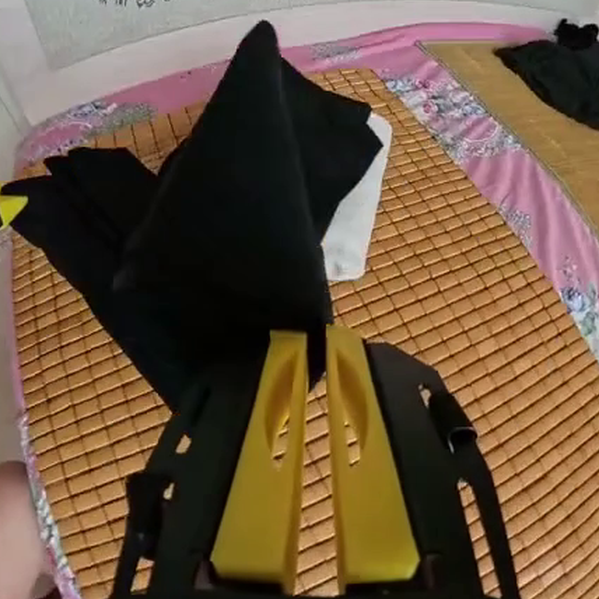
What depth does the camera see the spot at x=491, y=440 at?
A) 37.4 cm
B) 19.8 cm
A) 37.4 cm
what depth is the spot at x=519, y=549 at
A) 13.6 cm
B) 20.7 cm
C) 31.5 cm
C) 31.5 cm
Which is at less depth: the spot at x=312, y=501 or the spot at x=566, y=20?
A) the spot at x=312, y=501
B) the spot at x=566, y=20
A) the spot at x=312, y=501
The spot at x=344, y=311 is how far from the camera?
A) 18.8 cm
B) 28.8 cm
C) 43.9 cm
C) 43.9 cm
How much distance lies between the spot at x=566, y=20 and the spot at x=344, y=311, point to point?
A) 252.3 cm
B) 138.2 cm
B) 138.2 cm
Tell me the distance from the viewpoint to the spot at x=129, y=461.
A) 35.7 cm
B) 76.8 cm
A) 35.7 cm
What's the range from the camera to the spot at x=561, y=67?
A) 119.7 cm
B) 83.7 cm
B) 83.7 cm
